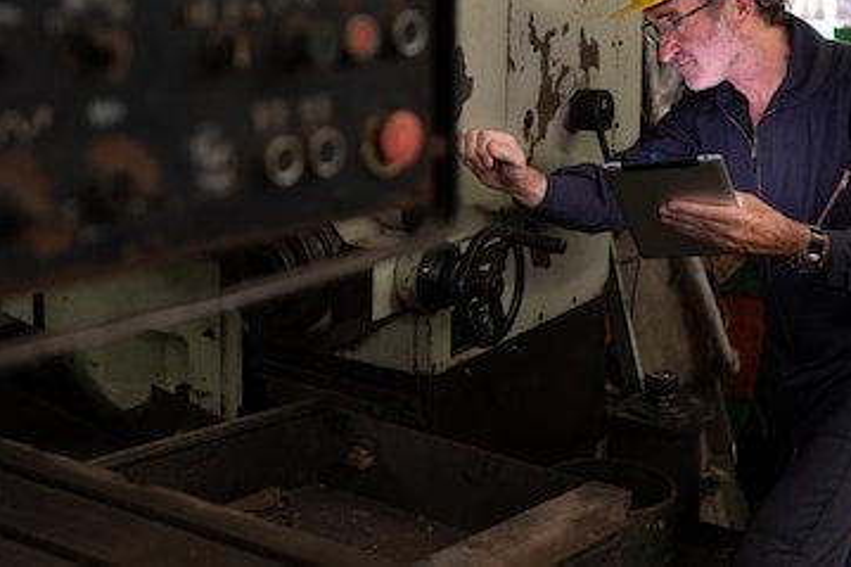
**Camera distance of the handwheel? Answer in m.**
4.01 meters

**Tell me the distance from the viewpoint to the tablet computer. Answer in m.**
3.92 meters

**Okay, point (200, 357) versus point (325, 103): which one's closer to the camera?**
Point (325, 103)

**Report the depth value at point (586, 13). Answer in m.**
4.48 meters

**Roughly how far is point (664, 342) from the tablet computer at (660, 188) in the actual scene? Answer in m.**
1.39 meters

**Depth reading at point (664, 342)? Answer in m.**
5.22 meters

